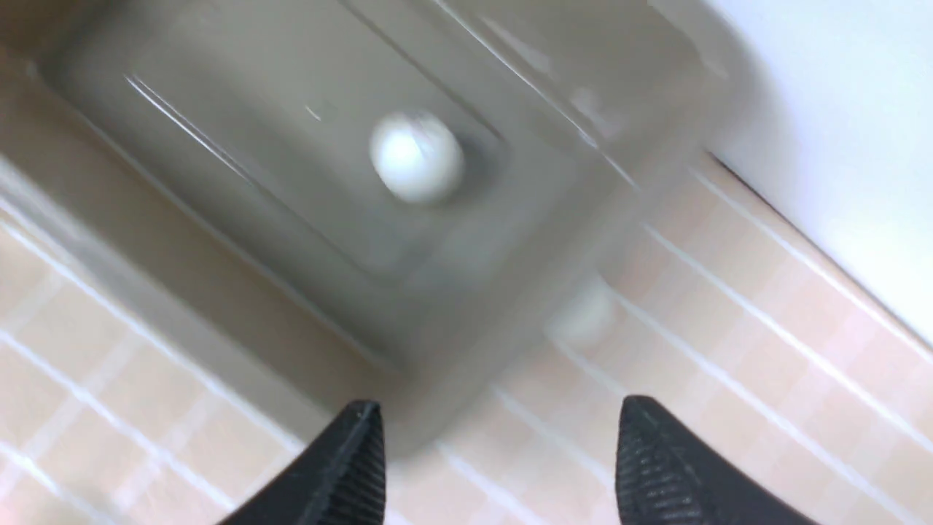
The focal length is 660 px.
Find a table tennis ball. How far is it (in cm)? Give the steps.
Pixel: (416, 154)
Endpoints: (371, 158), (463, 158)
Apparent size = 463 - 371 = 92 px
Actual size: about 4.4 cm
Distance from the camera = focal length * actual size / apparent size = 660 * 4.4 / 92 = 31.6 cm
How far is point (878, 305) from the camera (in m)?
0.355
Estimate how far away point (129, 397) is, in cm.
30.7
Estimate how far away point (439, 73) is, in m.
0.338
